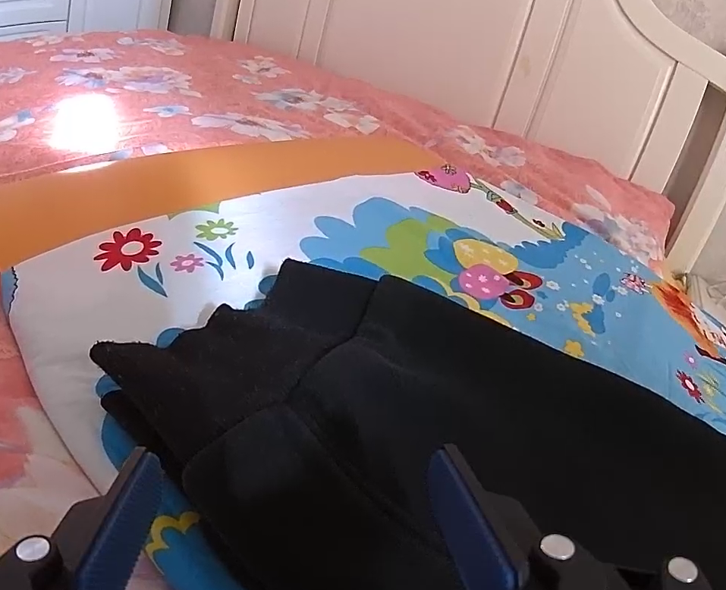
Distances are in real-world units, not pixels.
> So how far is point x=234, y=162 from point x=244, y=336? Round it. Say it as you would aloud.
Twenty-seven centimetres
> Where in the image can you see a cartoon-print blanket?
x=497, y=241
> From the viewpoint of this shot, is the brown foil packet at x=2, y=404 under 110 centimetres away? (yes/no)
Not in frame
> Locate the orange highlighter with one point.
Orange highlighter not found
